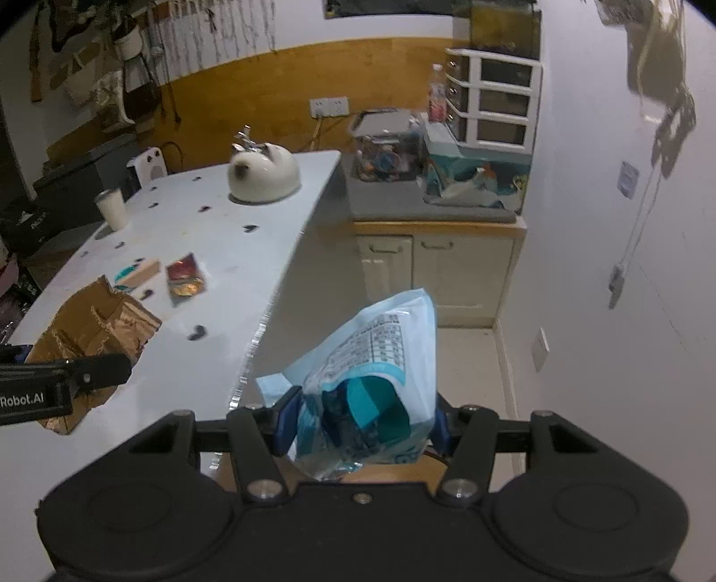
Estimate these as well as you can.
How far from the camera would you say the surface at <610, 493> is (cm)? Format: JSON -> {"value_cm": 4.4}
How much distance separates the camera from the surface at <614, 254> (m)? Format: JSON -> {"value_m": 0.469}
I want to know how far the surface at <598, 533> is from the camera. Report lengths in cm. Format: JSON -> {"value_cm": 3.5}
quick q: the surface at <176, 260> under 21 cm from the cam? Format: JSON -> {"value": false}
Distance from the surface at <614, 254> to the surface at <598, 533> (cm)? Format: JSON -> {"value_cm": 61.1}
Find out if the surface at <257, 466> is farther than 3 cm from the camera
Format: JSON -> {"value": true}
